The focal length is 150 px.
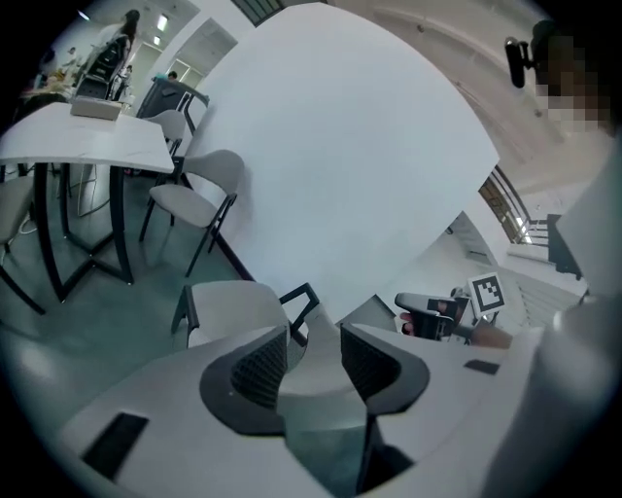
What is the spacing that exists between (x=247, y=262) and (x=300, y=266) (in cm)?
49.5

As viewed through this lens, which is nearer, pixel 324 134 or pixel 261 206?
pixel 324 134

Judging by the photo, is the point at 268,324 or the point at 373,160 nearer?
the point at 268,324

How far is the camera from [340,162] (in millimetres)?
820

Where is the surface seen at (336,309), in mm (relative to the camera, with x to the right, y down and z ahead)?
(162, 391, 958)

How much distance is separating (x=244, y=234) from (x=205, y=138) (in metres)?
1.362

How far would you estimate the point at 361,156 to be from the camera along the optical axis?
773 millimetres

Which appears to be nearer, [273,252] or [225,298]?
[225,298]

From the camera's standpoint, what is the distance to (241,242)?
3.823ft

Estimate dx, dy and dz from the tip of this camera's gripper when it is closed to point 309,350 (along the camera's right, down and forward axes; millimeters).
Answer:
(-21, 328, 399)

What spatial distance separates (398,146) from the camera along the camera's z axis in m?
0.686

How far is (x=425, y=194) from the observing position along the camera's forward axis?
26.88 inches

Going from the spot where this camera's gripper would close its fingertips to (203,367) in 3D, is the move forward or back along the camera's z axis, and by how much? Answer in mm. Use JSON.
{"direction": "back", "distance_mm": 63}

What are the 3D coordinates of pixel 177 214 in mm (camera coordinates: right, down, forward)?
(-714, -201, 599)

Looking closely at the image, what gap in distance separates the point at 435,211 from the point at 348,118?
80.3 cm

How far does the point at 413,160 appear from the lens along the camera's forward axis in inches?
26.50

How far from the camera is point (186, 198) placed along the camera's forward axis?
0.717 m

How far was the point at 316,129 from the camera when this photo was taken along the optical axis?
0.835 metres

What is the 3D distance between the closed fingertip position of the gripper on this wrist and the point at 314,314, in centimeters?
52.8

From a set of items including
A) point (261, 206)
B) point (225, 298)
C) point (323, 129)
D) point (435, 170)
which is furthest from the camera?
point (261, 206)

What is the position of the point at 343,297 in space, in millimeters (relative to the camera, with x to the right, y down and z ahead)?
(200, 293, 930)

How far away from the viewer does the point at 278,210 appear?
1007mm

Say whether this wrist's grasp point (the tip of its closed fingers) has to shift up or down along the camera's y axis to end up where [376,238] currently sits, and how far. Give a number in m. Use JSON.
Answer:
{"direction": "up", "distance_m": 0.134}

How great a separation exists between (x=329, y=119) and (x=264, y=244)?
1017 millimetres

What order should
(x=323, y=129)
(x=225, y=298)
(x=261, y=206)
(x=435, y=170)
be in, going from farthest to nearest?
1. (x=261, y=206)
2. (x=323, y=129)
3. (x=435, y=170)
4. (x=225, y=298)

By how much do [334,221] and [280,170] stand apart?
1.794ft

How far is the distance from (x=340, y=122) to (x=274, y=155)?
0.523 m
